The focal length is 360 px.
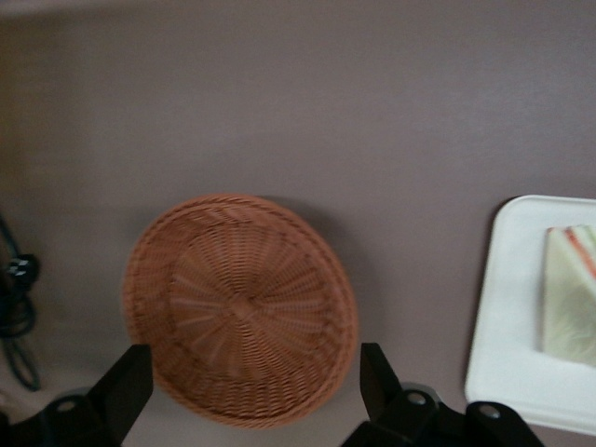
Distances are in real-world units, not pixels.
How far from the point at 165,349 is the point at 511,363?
0.431m

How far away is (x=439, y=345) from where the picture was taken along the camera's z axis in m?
0.436

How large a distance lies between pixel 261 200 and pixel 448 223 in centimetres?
21.2

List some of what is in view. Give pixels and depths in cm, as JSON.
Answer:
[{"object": "sandwich", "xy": [570, 293], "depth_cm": 39.2}, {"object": "basket", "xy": [241, 307], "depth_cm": 46.7}]

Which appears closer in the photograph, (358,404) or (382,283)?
(382,283)

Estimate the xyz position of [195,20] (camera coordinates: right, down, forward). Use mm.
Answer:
(-125, -247, 426)

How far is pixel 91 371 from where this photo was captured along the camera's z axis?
55.7 cm

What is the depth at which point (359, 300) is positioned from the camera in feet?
1.463

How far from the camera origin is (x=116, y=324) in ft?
1.741

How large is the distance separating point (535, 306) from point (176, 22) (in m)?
0.532

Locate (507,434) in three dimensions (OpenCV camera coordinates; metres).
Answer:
(0.051, 0.051, 0.089)

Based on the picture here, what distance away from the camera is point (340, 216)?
432mm

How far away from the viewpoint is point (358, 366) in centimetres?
46.2

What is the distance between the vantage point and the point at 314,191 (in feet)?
1.421

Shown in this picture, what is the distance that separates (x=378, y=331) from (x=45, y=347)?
51.9cm

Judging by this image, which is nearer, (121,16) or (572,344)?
(572,344)

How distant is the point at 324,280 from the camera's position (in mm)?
427

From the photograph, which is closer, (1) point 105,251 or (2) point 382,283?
(2) point 382,283
